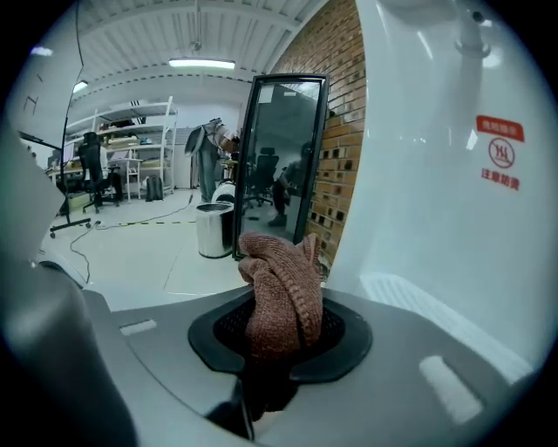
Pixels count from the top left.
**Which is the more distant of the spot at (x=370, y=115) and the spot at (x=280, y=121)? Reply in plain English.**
Looks like the spot at (x=280, y=121).

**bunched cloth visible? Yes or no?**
yes

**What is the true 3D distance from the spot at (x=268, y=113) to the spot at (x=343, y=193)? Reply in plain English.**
approx 20.8 inches

